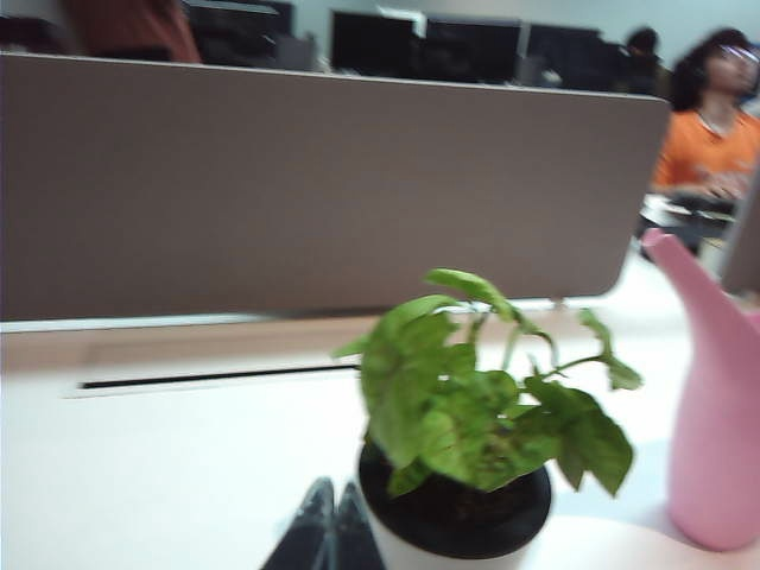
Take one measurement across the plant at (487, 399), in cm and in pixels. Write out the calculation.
Real size: about 12.6 cm
Edges: (487, 282), (487, 491)
Size in pixels = 491 - 282 = 209 px
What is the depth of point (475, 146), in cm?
73.1
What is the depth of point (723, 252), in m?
0.953
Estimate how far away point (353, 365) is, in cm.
70.6
